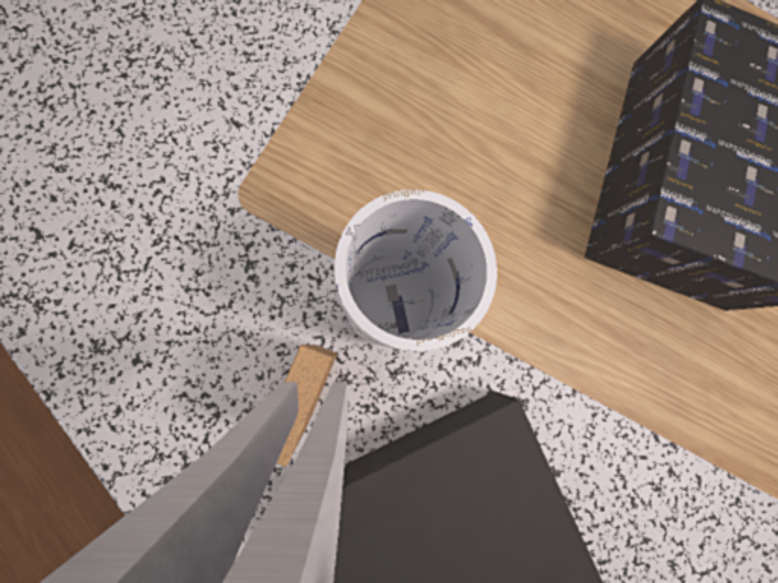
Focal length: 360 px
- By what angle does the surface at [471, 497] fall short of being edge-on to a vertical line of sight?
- 90 deg
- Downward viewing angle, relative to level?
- 80 deg
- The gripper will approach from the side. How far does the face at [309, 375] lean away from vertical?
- 90 deg
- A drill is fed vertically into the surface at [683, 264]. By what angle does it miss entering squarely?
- 90 deg
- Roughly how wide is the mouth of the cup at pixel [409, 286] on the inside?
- 0.066 m
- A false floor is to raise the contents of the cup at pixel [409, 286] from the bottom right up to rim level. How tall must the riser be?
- 0.112 m
